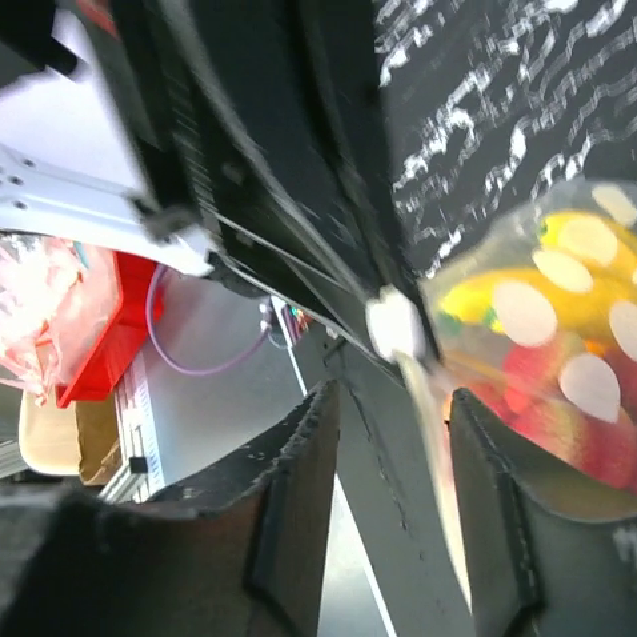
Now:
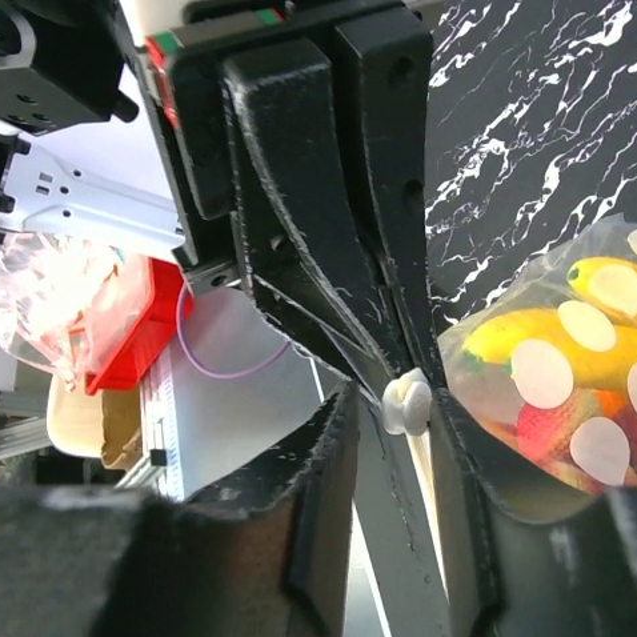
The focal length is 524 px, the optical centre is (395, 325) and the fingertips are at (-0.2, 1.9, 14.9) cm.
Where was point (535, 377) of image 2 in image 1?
[519, 316]
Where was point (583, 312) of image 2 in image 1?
[557, 258]
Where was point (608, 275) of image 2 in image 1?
[577, 227]
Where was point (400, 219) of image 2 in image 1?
[364, 130]
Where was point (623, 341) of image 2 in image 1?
[600, 284]
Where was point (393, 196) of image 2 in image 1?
[356, 107]
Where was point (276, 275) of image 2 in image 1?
[237, 211]
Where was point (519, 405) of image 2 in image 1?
[505, 345]
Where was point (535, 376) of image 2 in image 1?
[518, 315]
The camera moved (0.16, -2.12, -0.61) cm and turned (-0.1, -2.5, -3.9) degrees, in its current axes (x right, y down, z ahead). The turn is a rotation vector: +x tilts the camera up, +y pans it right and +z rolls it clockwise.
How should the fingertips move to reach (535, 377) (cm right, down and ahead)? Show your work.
In image 1: (519, 316)
Lens distortion: small
Corrected for the turn = (519, 316) rotated by (0.1, 2.5, 3.9) degrees = (544, 324)
Parallax in y = 324 - 377 = -53 px
Pixels from centre = 324 - 325 = -1 px
Depth = (focal length × move down - pixels from centre × move ahead) / parallax = (524 × (-2.12) - (-1) × (-0.61)) / (-53) = (-1110.88 - 0.61) / (-53) = -1111.49 / (-53) = 21.0 cm
Right of the camera = (x - centre x) × depth / focal length = (535 - 395) × 21.0 / 524 = 5.6 cm
Down from the camera = (y - centre y) × depth / focal length = (377 - 325) × 21.0 / 524 = 2.1 cm
Offset = (right, down, depth) - fingertips = (5.6, 2.1, 21.0) - (-0.2, 1.9, 14.9) = (5.8, 0.2, 6.1) cm
Between the fingers? no
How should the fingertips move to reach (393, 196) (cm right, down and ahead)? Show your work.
In image 1: (356, 107)
Lens distortion: small
Corrected for the turn = (356, 107) rotated by (0.1, 2.5, 3.9) degrees = (394, 105)
Parallax in y = 105 - 196 = -91 px
Pixels from centre = 105 - 325 = -220 px
Depth = (focal length × move down - pixels from centre × move ahead) / parallax = (524 × (-2.12) - (-220) × (-0.61)) / (-91) = (-1110.88 - 134.2) / (-91) = -1245.08 / (-91) = 13.7 cm
Right of the camera = (x - centre x) × depth / focal length = (393 - 395) × 13.7 / 524 = -0.1 cm
Down from the camera = (y - centre y) × depth / focal length = (196 - 325) × 13.7 / 524 = -3.4 cm
Offset = (right, down, depth) - fingertips = (-0.1, -3.4, 13.7) - (-0.2, 1.9, 14.9) = (0.1, -5.3, -1.2) cm
Between the fingers? no
